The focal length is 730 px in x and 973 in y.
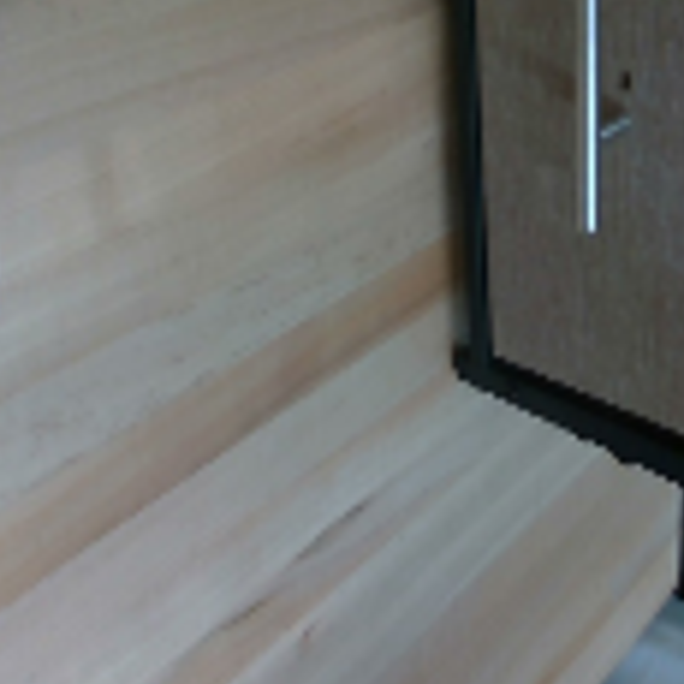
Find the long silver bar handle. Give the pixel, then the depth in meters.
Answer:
[591, 104], 0.380 meters

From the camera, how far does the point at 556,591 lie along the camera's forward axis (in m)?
0.645

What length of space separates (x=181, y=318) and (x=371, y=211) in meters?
0.138

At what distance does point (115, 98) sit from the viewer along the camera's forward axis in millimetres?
368

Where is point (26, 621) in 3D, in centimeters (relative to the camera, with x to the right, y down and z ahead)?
(-15.8, 10.5, 37.2)

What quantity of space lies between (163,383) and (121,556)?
73 millimetres

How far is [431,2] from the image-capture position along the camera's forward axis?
1.573 ft

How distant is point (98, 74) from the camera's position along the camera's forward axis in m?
0.362

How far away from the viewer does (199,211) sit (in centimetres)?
40.1

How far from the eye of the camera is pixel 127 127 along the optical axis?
0.373 m

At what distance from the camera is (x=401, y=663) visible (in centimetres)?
53.8

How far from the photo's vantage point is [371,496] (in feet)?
1.644

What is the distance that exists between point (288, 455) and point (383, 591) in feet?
0.393

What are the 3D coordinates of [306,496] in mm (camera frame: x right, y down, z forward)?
(-23, 74, 467)

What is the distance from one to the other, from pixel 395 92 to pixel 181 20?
14.7 centimetres
